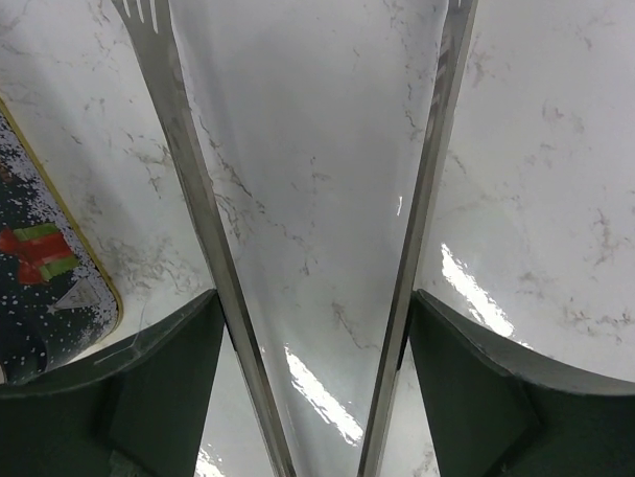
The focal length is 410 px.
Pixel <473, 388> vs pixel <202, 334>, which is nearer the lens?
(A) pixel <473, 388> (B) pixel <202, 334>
A
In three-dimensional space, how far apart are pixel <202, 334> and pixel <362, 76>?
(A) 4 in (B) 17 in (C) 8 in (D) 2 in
A
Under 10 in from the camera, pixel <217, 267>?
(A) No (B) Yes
B
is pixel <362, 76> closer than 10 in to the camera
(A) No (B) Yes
B
